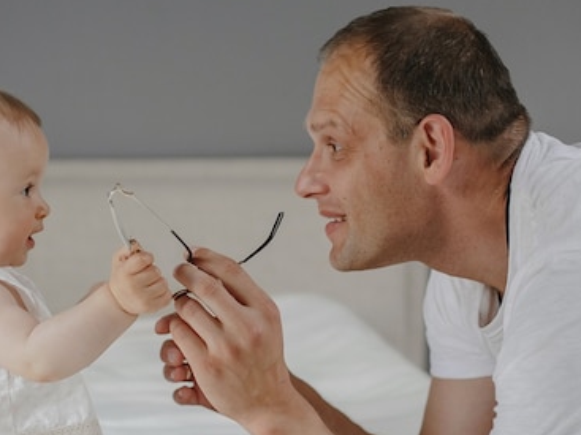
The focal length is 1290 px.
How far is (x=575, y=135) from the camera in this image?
3.37 m

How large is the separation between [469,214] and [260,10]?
6.01 ft

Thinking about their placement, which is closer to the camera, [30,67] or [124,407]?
[124,407]

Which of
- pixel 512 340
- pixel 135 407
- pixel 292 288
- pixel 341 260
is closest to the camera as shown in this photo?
pixel 512 340

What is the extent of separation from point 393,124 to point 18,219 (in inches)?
18.5

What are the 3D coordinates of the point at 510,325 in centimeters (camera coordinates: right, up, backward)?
(24, -12, -140)

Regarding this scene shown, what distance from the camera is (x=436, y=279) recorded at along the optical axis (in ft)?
6.28

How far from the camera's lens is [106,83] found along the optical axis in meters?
3.31

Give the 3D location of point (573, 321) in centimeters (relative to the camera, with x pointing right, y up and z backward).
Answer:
(29, -11, -134)

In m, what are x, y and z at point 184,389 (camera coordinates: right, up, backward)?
(-0.14, -0.22, -1.64)

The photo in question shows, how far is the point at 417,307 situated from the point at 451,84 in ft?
5.88

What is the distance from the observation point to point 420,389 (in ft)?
8.28

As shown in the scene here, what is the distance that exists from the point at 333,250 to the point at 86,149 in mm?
1766

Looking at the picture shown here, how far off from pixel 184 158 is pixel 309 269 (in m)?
0.43

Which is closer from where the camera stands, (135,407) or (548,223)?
(548,223)

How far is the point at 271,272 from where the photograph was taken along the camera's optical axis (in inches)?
129

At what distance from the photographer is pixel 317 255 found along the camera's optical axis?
128 inches

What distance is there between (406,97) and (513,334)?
1.13 feet

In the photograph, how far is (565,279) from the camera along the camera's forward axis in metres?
1.38

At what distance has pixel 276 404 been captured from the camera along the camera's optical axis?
4.64 feet

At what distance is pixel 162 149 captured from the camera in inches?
132

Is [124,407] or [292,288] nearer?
[124,407]

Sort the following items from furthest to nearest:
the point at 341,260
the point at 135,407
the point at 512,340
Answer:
1. the point at 135,407
2. the point at 341,260
3. the point at 512,340
